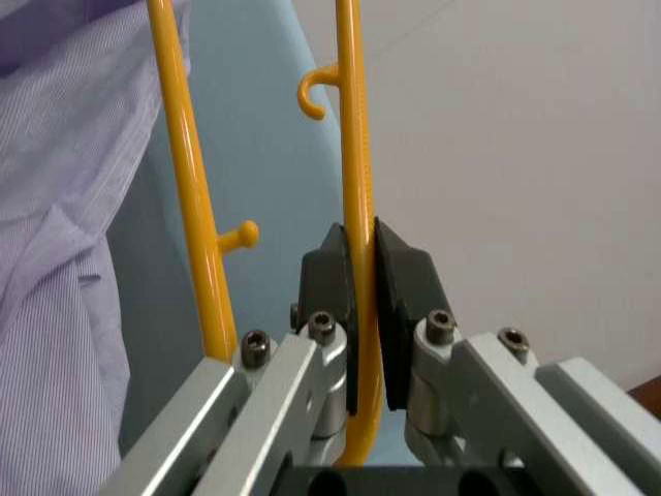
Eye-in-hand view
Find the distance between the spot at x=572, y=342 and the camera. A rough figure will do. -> 68 cm.
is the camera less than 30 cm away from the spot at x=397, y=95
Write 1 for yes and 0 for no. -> 0
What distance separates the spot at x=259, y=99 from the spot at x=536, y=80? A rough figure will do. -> 58 cm.
